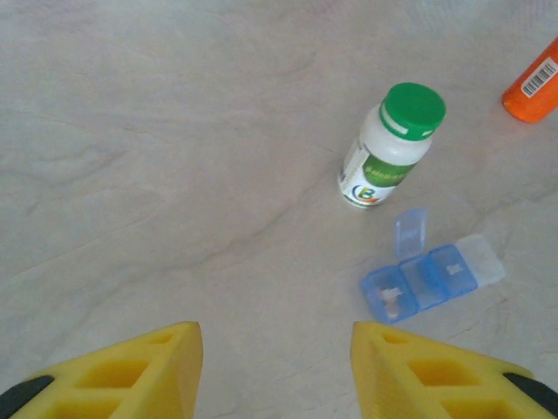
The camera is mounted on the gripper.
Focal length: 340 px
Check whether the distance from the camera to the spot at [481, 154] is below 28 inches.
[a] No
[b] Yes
[b]
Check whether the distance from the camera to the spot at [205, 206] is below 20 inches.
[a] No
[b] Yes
[b]
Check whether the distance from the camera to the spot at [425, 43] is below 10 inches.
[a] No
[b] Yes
[a]
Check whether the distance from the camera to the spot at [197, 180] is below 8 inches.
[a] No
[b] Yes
[a]
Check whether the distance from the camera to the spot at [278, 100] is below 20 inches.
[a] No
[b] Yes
[b]
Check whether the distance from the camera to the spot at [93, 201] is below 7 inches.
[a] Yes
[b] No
[b]
